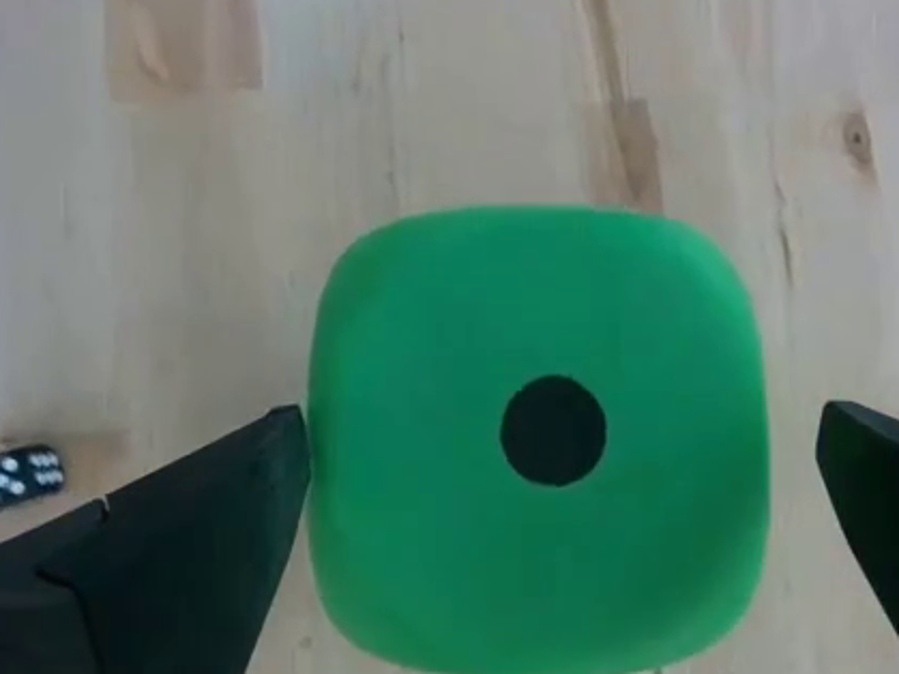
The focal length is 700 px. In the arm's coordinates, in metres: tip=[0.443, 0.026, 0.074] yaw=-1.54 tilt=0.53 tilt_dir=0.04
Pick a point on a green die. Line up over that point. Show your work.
Green die: at (537, 426)
Going straight down, the gripper lands at: (585, 445)
Offset right in the image: about -0.007 m
Offset up in the image: about 0.003 m
Image right, in the arm's axes = (cos(yaw), sin(yaw)) = (cos(-1.54), sin(-1.54)) = (0.031, -1.000)
Image up, in the arm's axes = (-sin(yaw), cos(yaw)) = (1.000, 0.031)
Move = offset right * image right + offset up * image up = -0.007 * (0.031, -1.000) + 0.003 * (1.000, 0.031) = (0.003, 0.007) m
New position = tip + move = (0.443, 0.026) + (0.003, 0.007) = (0.446, 0.033) m
Length of the move = sqrt(0.003^2 + 0.007^2) = 0.008 m
Already lined up (within 0.02 m)? 0.008 < 0.02, so yes
